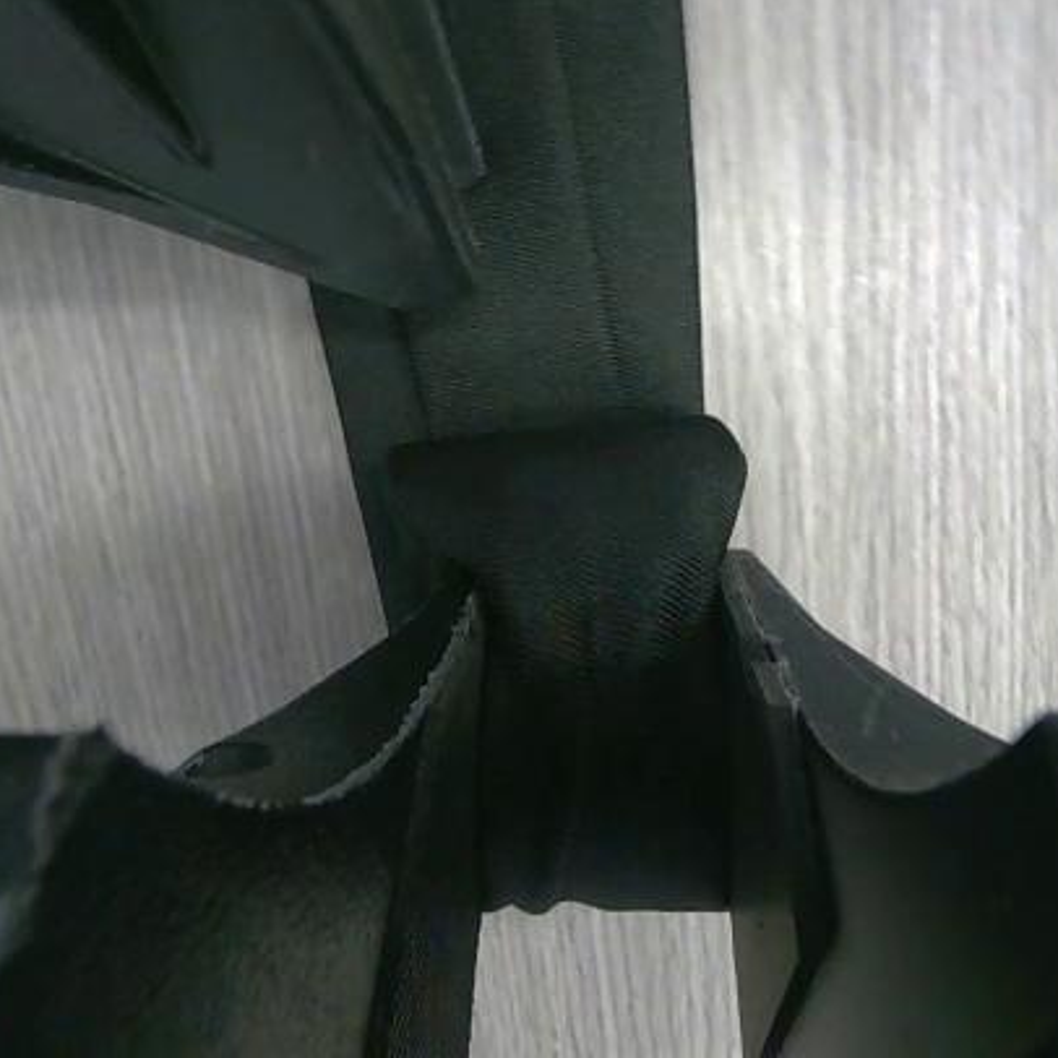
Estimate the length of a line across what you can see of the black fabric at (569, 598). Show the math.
Actual size ≈ 6.6 cm
Opposite edges: (567, 430), (574, 899)
Size in pixels = √((574 − 567)² + (899 − 430)²) = 469 px
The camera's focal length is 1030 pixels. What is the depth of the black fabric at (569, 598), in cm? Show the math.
Depth = focal length × actual size / size in pixels = 1030 × 6.6 / 469 = 14.5 cm
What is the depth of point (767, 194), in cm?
15.4
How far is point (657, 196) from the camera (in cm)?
14.8
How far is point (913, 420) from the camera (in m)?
0.163
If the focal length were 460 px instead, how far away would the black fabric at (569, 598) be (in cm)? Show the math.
Depth = focal length × actual size / size in pixels = 460 × 6.6 / 469 = 6.5 cm
